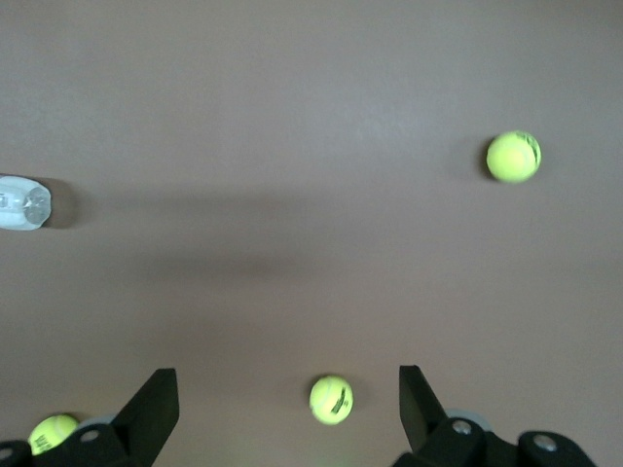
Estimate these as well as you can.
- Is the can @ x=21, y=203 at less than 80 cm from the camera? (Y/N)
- Y
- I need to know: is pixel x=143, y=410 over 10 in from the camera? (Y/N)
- N
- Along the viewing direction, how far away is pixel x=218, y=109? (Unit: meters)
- 0.535 m
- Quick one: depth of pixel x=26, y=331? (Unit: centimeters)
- 61.5 cm
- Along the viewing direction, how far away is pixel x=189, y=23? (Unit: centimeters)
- 51.0 cm
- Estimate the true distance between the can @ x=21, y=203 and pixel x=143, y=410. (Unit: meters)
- 0.525 m
